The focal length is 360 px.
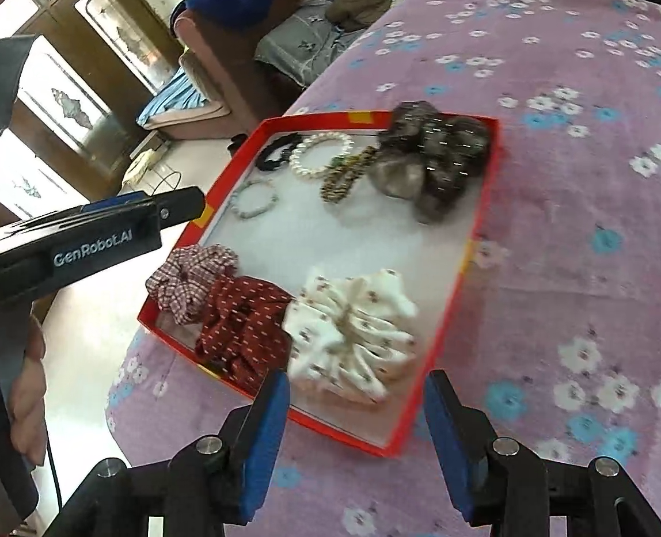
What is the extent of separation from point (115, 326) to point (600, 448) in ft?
7.428

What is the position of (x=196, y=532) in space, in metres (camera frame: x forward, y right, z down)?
(0.049, -0.026, 0.049)

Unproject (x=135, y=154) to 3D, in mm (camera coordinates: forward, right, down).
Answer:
(2682, -1733, -1017)

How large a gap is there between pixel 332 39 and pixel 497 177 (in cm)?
154.1

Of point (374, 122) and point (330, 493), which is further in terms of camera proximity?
point (374, 122)

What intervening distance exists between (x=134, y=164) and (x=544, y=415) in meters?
2.678

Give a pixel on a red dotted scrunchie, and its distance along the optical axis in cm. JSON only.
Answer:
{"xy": [242, 322], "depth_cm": 24.0}

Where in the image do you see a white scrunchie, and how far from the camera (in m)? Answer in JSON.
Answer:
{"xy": [353, 328], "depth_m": 0.202}

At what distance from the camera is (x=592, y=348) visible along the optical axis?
16.2cm

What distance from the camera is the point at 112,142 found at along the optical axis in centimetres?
278.5

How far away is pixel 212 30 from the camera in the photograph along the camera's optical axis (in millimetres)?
1349

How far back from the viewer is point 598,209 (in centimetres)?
20.0

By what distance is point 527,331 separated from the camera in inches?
7.38

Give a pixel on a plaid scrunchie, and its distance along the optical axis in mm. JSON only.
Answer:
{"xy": [190, 277], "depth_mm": 287}

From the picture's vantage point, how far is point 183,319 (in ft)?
0.904

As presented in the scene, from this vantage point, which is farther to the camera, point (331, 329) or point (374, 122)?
point (374, 122)

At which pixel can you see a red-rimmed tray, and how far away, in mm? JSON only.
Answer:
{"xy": [452, 303], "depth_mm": 197}

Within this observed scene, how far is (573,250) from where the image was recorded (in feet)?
0.644

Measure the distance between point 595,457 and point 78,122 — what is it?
3.696m

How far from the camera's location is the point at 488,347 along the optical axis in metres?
0.194

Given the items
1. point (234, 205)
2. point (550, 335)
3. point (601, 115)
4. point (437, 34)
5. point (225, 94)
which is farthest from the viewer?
point (225, 94)
